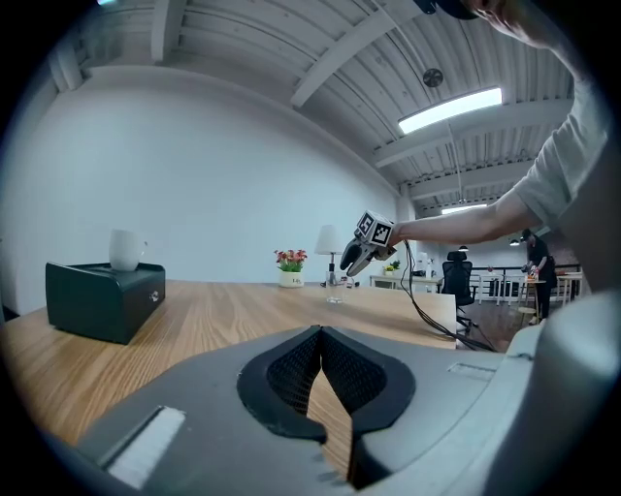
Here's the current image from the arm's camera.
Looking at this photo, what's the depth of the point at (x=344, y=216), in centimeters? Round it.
157 cm
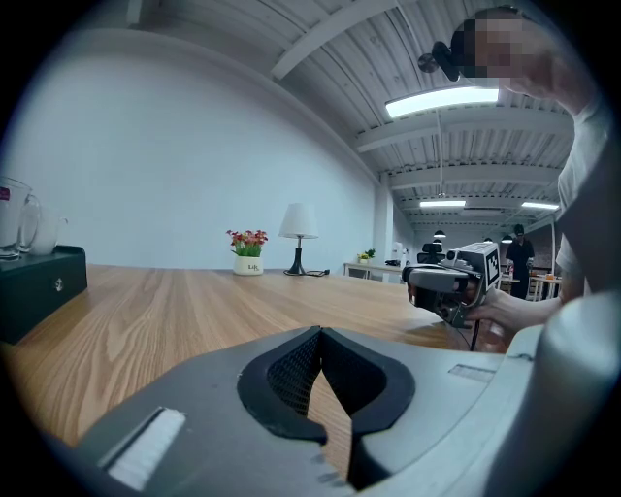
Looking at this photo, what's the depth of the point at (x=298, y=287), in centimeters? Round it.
41 cm
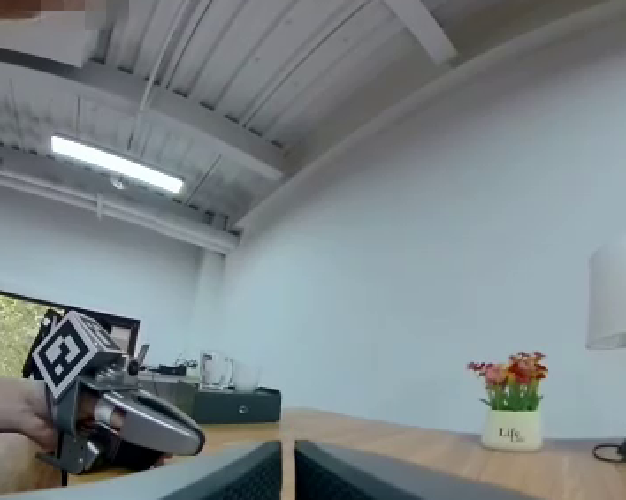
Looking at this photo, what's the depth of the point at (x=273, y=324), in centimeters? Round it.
205 cm
